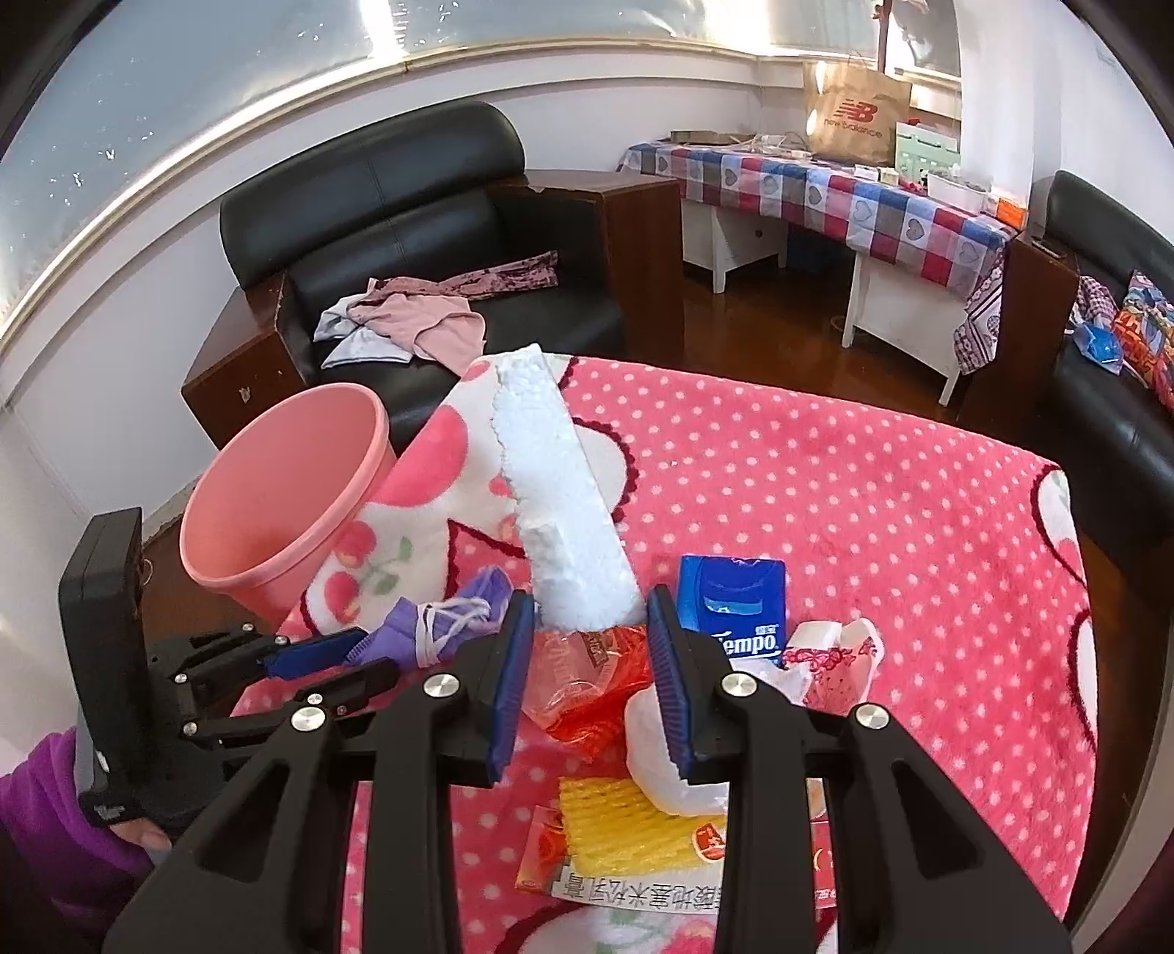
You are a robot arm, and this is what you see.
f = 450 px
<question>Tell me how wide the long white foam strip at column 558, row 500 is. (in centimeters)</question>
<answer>2.6 centimeters</answer>
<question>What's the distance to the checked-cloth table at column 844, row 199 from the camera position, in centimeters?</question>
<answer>85.6 centimeters</answer>
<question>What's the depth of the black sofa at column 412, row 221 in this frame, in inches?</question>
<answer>35.5 inches</answer>
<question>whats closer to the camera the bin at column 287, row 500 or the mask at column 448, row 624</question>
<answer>The mask</answer>
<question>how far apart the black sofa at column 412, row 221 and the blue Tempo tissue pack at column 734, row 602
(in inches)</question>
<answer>43.4 inches</answer>
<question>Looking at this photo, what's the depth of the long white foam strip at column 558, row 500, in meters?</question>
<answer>0.135 meters</answer>
